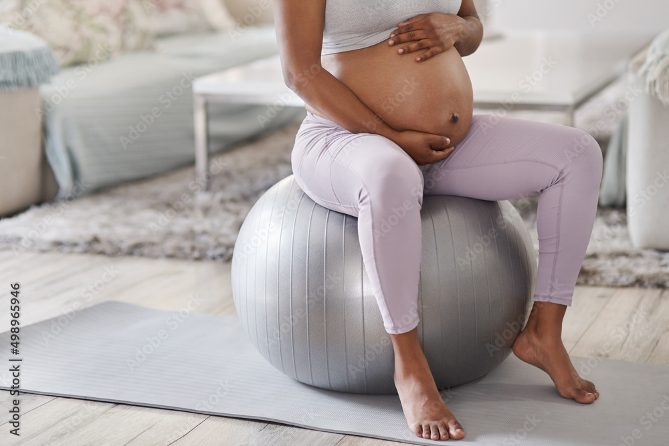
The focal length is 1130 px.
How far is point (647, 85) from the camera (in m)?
2.97
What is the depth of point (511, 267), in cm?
226.3
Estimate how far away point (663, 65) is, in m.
2.91
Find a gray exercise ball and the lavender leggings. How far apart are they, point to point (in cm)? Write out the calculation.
Gray exercise ball: pixel (342, 306), depth ≈ 218.2 cm
Lavender leggings: pixel (463, 174), depth ≈ 226.6 cm
Difference across the image ≈ 35.5 cm
Depth difference = 226.6 − 218.2 = 8.4 cm
Total distance = √(difference across the image² + depth difference²) = √(35.5² + 8.4²) = 36.5 cm
